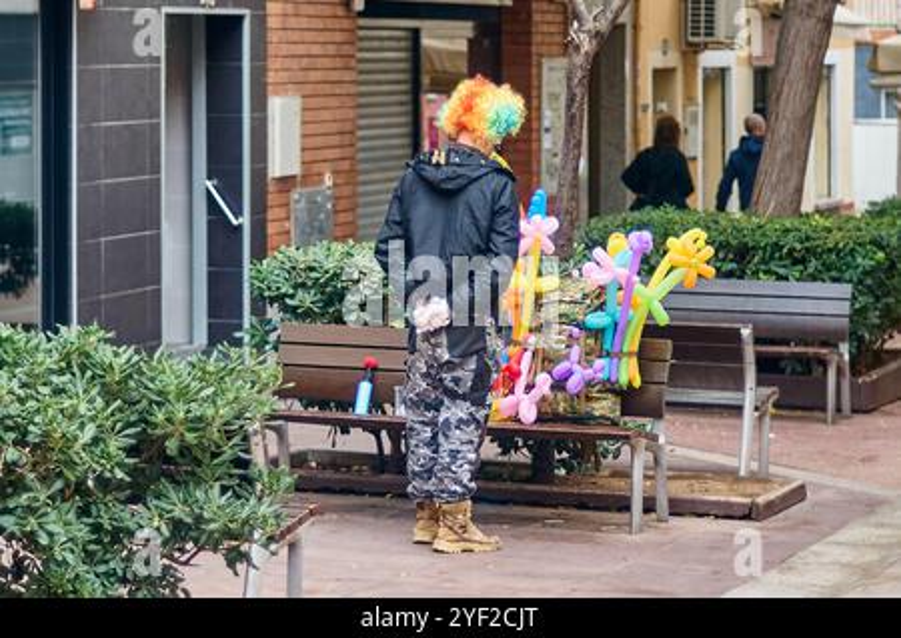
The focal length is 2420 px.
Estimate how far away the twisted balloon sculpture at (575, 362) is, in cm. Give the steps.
Edge pixels: (581, 330), (556, 386)
Real size ≈ 26.9 cm
Size in pixels = √((581 - 556)² + (386 - 330)²) = 61 px
Distance from the camera = focal length × real size / size in pixels = 2420 × 26.9 / 61 = 1067.2 cm
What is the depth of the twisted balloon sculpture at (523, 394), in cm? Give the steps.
Edge pixels: (533, 351), (499, 416)
Real size ≈ 31.7 cm
Size in pixels = √((533 - 499)² + (416 - 351)²) = 73 px
Distance from the camera = focal length × real size / size in pixels = 2420 × 31.7 / 73 = 1050.9 cm
